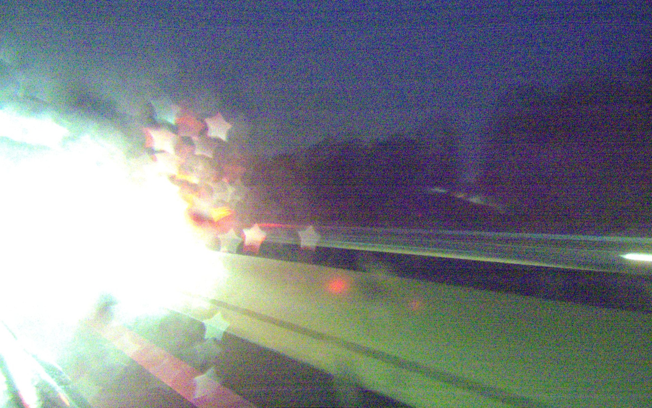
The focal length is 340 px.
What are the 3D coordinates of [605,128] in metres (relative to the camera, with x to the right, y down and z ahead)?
(25.75, -6.55, 30.61)

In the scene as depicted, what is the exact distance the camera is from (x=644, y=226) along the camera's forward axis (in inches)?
944

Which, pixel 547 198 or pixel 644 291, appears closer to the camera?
pixel 644 291

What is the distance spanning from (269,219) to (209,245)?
4287 cm

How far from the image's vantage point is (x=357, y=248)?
230 inches

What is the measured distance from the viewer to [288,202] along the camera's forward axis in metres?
54.6

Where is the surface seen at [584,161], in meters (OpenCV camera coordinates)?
(23.99, -3.62, 30.80)

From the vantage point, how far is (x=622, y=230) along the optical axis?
2429cm

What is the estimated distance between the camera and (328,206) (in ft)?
155

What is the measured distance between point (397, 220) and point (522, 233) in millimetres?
13500

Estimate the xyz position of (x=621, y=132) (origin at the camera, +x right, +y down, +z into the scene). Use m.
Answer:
(26.83, -6.13, 30.27)

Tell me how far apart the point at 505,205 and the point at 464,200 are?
4155mm

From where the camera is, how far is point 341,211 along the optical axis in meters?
43.6

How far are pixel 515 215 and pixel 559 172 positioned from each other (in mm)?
7624

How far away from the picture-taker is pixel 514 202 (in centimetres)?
3170

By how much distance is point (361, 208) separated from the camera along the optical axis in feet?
142

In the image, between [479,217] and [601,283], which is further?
[479,217]

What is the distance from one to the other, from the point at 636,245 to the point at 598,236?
1927mm

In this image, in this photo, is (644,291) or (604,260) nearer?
(644,291)

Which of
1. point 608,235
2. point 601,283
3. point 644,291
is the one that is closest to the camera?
point 644,291

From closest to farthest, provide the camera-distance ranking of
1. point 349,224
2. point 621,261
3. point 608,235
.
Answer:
point 621,261
point 608,235
point 349,224

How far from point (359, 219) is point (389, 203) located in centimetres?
430

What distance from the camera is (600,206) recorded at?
27352 mm
